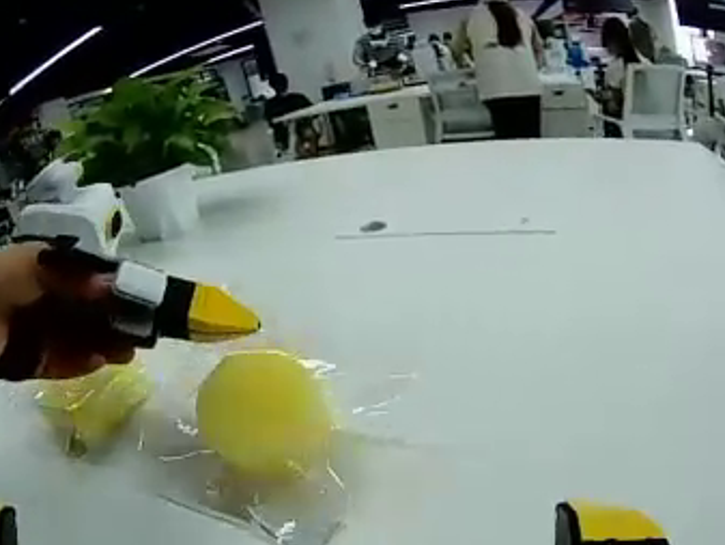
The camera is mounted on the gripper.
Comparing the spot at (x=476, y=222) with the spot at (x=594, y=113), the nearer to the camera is the spot at (x=476, y=222).
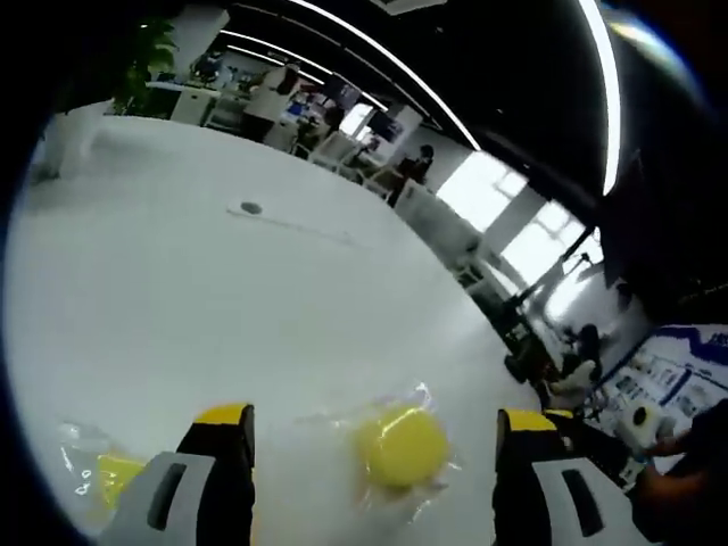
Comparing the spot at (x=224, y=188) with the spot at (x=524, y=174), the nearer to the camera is the spot at (x=224, y=188).
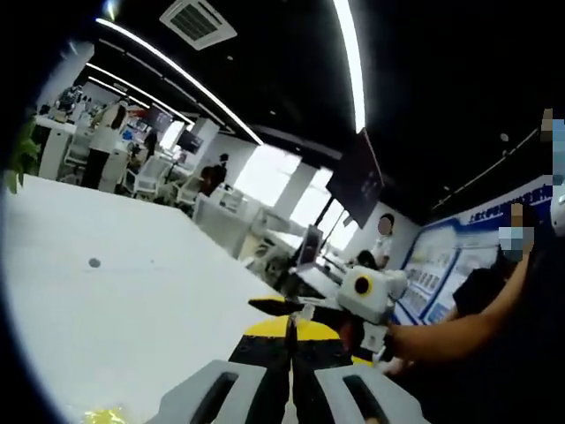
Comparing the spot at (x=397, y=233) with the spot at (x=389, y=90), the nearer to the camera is the spot at (x=389, y=90).
